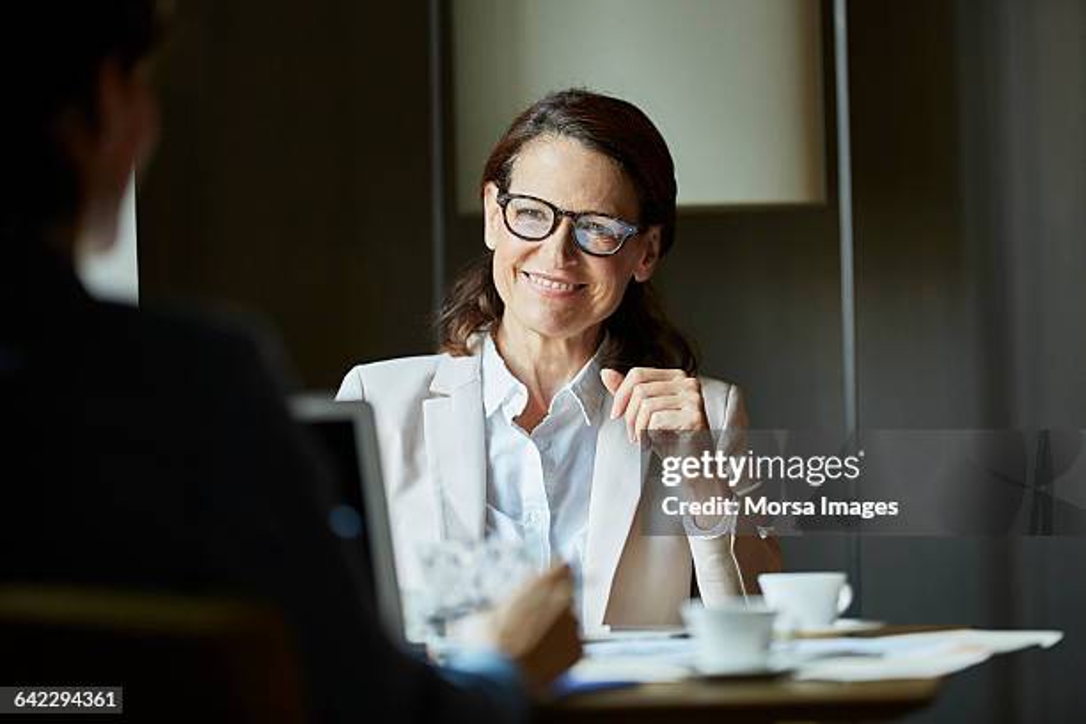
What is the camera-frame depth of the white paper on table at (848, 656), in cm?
270.6
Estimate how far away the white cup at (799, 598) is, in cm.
283.3
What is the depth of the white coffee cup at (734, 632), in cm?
263.6
